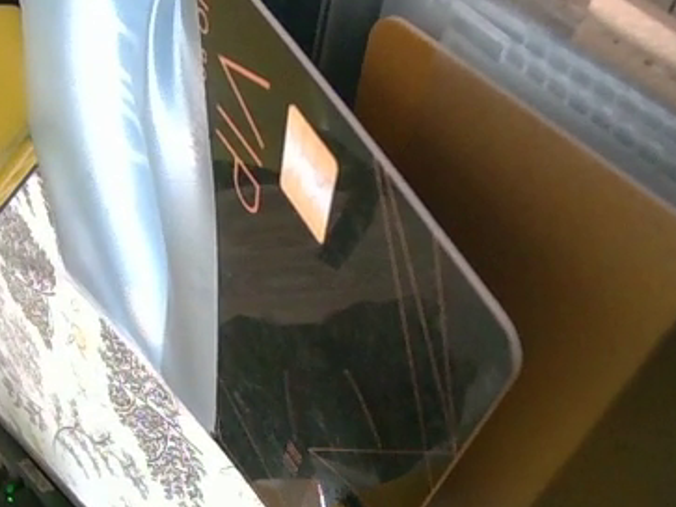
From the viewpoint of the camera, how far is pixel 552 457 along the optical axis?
0.225 ft

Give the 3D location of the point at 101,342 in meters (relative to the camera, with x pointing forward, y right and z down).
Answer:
(0.213, -0.069, 0.026)

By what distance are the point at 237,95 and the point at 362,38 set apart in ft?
0.04

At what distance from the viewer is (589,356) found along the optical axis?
0.203ft

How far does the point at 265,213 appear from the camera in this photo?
0.08m

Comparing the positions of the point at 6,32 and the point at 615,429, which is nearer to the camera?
the point at 615,429

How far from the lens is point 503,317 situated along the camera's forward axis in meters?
0.06

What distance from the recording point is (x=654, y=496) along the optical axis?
0.06m

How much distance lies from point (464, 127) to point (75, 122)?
2.94 inches

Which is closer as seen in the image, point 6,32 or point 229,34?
point 229,34

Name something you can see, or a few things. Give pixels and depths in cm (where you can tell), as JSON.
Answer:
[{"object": "black card marked VIP", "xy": [324, 330], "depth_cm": 7.8}, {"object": "clear sleeve", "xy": [101, 103]}]

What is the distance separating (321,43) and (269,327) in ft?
0.11

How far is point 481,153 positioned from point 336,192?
13 millimetres

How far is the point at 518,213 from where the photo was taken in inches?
2.46

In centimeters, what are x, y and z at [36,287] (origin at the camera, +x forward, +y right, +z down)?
(25.3, -10.4, 1.2)

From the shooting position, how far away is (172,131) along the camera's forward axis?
0.305 ft

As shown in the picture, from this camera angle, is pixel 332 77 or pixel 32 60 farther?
pixel 32 60

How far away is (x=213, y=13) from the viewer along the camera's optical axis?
7.1cm
